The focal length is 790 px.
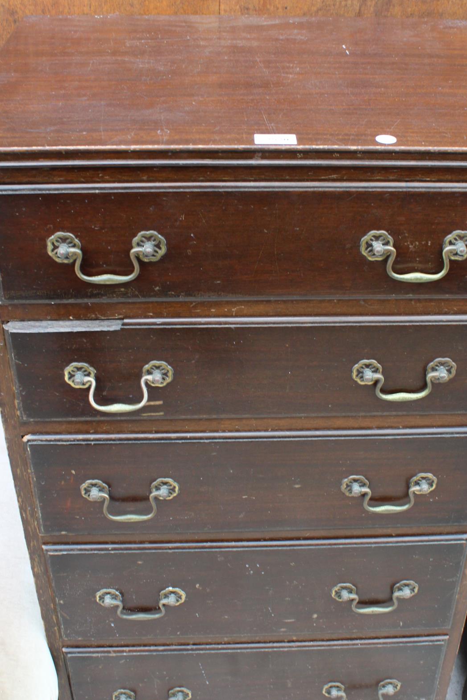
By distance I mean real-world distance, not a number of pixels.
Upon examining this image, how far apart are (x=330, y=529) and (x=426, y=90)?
689 millimetres

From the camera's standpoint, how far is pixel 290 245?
1014mm

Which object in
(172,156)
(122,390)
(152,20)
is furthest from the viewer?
(152,20)

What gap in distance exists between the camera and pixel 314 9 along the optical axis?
1543 millimetres

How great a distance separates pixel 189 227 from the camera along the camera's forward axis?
3.28 ft

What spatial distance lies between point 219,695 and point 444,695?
0.43m

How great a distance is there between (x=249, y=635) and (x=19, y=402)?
2.01 ft

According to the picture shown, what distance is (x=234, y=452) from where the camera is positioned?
1.19m

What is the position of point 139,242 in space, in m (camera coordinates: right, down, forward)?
(-0.12, -0.14, 1.00)

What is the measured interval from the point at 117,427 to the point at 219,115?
18.2 inches

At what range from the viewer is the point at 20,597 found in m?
1.44

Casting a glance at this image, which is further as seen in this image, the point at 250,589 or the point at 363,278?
the point at 250,589

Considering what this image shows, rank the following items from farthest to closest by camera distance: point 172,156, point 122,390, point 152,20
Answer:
point 152,20, point 122,390, point 172,156

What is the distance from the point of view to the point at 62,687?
1.45 metres

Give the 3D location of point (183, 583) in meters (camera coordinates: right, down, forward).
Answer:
(-0.08, 0.39, 1.33)

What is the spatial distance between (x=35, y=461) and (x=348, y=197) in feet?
1.95

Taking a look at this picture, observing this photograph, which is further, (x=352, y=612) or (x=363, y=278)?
(x=352, y=612)

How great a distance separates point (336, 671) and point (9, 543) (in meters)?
0.66

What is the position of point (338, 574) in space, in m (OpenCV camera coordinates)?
(0.18, 0.38, 1.33)

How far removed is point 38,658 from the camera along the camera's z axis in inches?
54.2

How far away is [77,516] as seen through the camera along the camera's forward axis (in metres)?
1.24

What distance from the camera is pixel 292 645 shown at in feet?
4.67
